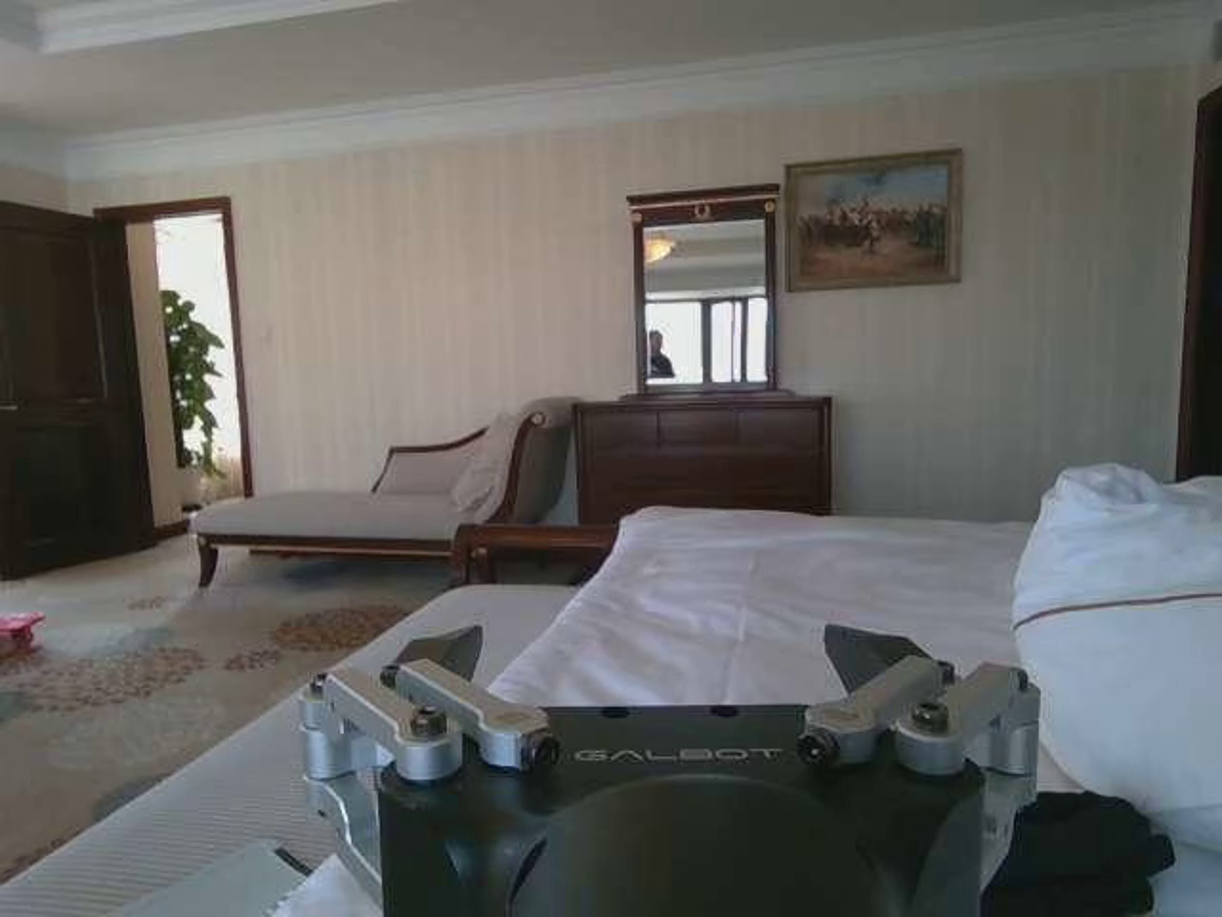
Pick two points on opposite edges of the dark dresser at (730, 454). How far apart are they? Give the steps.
Real span ≈ 113.1 cm
Edges: (578, 461), (832, 450)
Apparent span = sqrt((832 - 578)^2 + (461 - 450)^2) = 254 px
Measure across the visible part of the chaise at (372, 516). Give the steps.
Real span ≈ 191.6 cm
Edges: (201, 572), (567, 454)
Apparent span = sqrt((567 - 201)^2 + (572 - 454)^2) = 385 px
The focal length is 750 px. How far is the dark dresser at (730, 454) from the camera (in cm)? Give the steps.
Distance from the camera = focal length * real span / apparent span = 750 * 113.1 / 254 = 334.0 cm
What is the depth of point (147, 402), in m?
4.688
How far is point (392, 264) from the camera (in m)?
4.055
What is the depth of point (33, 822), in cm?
171.0
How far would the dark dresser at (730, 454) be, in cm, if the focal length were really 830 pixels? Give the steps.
Distance from the camera = focal length * real span / apparent span = 830 * 113.1 / 254 = 369.6 cm
